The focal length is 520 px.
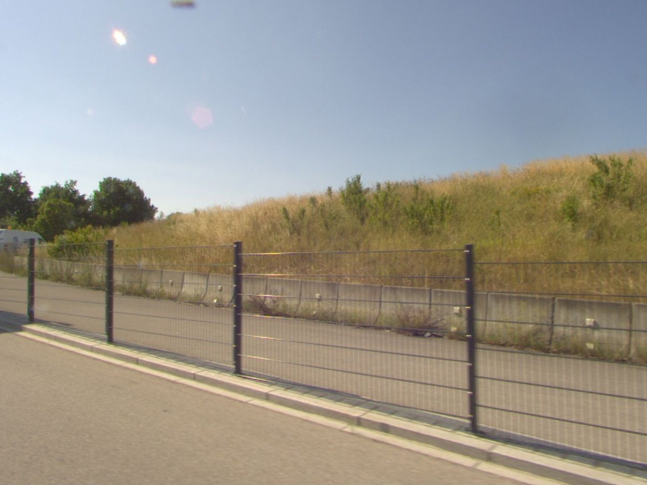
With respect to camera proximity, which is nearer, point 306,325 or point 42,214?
point 306,325

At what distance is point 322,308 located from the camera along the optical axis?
1048cm

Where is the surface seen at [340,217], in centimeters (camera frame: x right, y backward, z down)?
(61, -1954, -90)

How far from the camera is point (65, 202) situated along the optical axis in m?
72.0

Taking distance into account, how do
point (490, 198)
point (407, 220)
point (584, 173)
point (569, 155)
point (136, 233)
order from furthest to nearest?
point (136, 233) → point (569, 155) → point (584, 173) → point (407, 220) → point (490, 198)

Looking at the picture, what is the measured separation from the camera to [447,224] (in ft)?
53.9

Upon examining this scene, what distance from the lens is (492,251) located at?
13.7 meters

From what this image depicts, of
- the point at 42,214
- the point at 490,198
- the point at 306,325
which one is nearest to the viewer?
the point at 306,325

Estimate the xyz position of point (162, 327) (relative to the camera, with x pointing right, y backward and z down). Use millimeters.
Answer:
(-2793, -8893, 1412)

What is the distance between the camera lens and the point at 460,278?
13.1 m

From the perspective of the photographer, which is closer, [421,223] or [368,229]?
[421,223]

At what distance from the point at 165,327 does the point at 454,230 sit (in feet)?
33.8

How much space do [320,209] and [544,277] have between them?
372 inches

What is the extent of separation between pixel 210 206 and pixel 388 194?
1426 cm

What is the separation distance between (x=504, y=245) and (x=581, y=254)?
2.31 meters

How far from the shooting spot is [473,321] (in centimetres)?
872

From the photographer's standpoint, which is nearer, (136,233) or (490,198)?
(490,198)

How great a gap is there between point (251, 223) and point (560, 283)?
44.6ft

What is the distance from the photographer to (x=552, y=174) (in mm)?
22332

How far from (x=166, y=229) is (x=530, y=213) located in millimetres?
18370

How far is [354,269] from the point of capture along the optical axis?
605 inches

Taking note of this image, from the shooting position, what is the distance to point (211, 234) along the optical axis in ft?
67.4

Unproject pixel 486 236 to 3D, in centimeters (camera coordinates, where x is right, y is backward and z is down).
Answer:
(471, -1526, -17)
